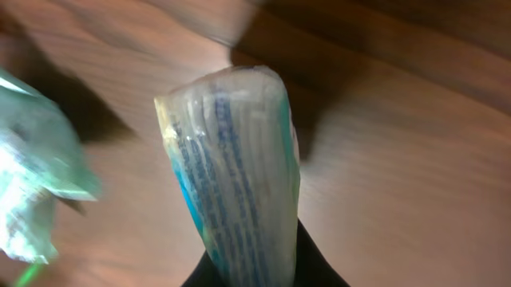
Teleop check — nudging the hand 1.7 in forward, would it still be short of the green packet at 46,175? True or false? false
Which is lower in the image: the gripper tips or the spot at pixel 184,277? In the image, the spot at pixel 184,277 appears lower than the gripper tips.
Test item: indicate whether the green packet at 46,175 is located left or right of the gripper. Horizontally, the green packet at 46,175 is offset from the gripper to the left.
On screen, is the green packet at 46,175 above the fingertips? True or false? True.
